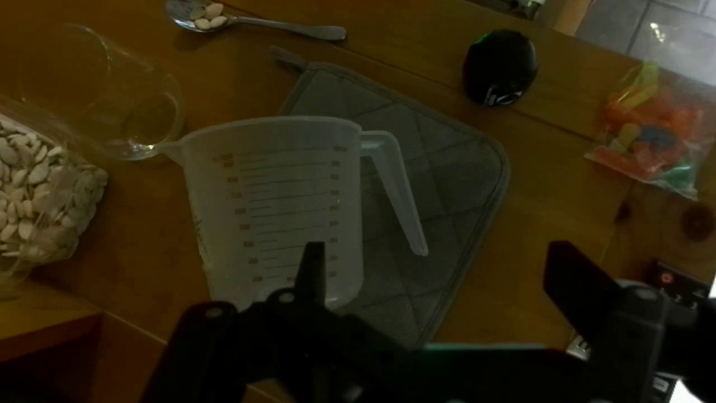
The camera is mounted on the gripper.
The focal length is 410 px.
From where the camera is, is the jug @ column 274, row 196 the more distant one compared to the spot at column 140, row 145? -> No
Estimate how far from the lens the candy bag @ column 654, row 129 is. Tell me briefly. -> Roughly 31.9 centimeters from the viewpoint.
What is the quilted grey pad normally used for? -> Handling or resting hot cookware
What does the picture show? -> A dark gripper is above a wooden table holding a translucent container with a handle, a grey quilted pad, a clear glass, a container of pale seeds, a metal utensil, a rounded black object and a bag of colourful pieces.
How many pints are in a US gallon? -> Eight pints
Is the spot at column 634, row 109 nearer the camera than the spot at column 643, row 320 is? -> No
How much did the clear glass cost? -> I can't tell its price from the photo.
